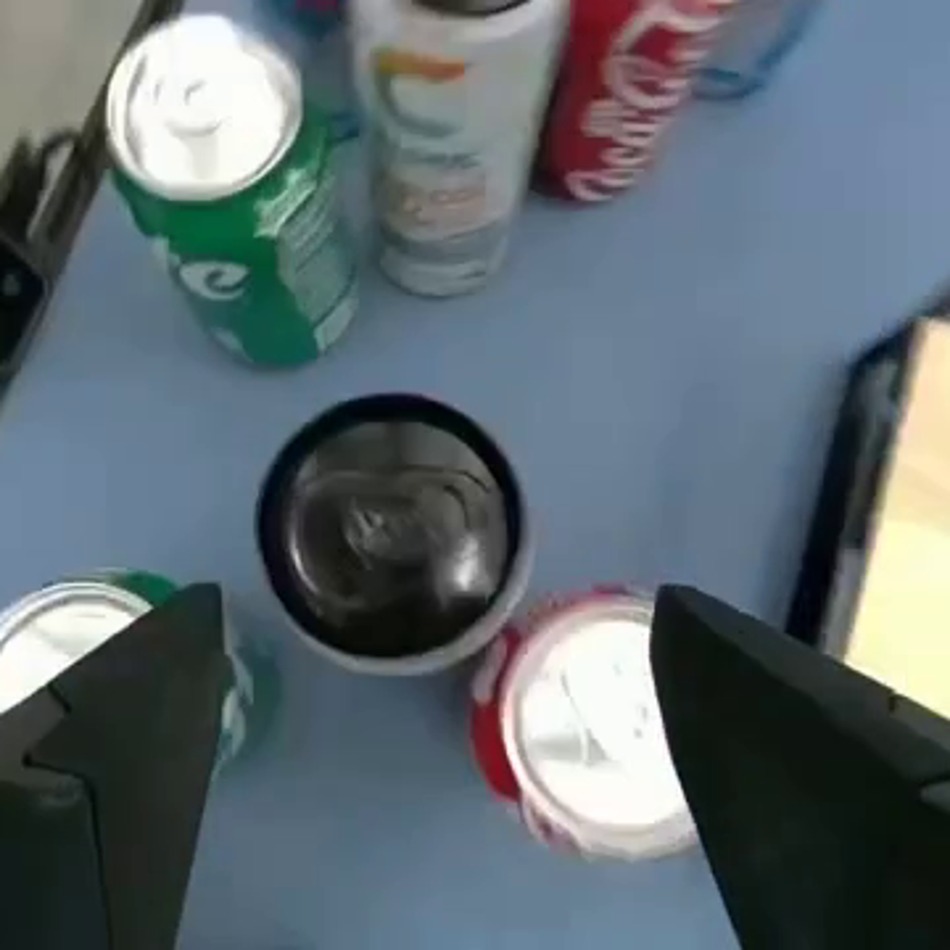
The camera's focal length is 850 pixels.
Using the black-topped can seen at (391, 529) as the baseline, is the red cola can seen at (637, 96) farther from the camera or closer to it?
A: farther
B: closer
A
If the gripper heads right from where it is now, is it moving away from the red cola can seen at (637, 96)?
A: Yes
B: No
B
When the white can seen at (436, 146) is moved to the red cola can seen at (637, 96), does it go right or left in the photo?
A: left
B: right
B
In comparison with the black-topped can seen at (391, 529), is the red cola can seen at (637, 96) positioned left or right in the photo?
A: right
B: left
A
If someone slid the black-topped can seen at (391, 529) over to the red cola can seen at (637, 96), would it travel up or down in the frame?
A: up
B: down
A
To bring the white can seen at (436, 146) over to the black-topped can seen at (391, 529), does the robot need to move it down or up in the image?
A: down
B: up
A
